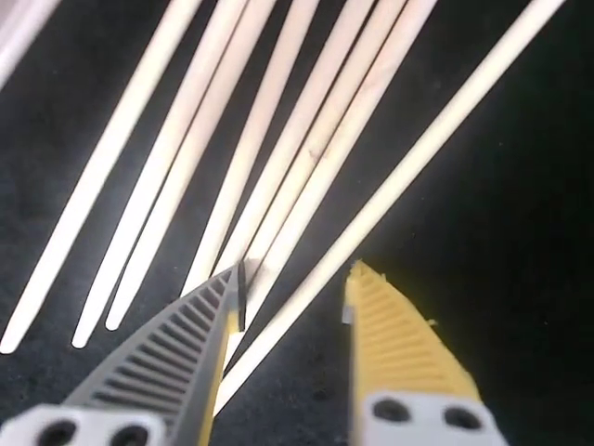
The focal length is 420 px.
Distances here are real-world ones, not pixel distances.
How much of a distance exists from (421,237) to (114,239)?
91mm

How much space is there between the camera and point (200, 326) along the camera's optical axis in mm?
101

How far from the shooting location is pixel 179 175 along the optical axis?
0.397 feet

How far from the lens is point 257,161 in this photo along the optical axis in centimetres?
12.0

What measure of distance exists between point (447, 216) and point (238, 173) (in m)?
0.061

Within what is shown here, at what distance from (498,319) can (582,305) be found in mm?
24

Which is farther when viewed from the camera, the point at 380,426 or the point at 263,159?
the point at 263,159

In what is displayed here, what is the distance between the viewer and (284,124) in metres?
0.116

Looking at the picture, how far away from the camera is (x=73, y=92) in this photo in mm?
116

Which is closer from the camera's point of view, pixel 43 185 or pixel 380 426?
pixel 380 426

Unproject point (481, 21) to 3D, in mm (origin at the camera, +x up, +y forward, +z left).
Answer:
(49, 105, -48)

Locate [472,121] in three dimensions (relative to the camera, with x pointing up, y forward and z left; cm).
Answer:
(2.5, 11.2, -4.9)

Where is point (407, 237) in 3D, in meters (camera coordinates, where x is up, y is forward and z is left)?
(-0.006, 0.122, -0.035)

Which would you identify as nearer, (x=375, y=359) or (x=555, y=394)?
(x=375, y=359)

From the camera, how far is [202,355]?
9.2cm

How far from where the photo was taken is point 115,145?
0.391 ft

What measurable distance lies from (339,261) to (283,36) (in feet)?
0.210

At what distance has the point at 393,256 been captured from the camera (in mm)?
124

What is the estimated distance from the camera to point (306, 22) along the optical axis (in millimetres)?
108

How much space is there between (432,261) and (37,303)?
0.407ft
